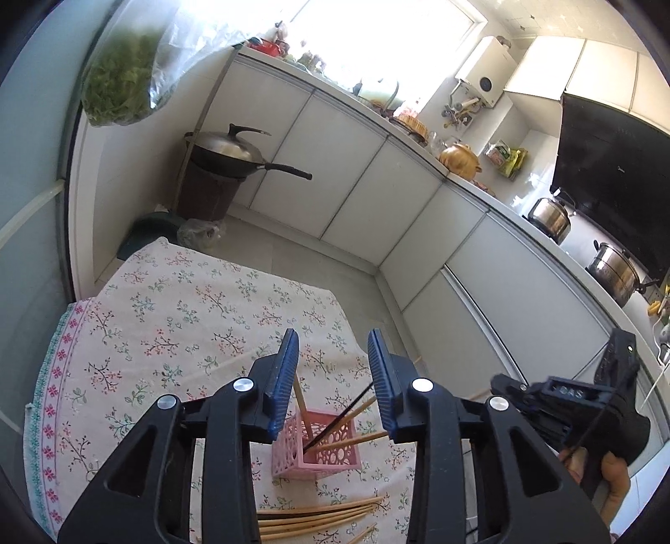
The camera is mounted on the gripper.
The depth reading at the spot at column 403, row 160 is 1.14 meters.
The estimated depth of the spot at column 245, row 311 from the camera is 0.45 meters.
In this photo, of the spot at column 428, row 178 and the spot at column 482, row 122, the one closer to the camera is the spot at column 428, row 178.
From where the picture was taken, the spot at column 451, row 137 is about 1.57 meters away.
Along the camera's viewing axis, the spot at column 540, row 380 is 0.54 meters out.
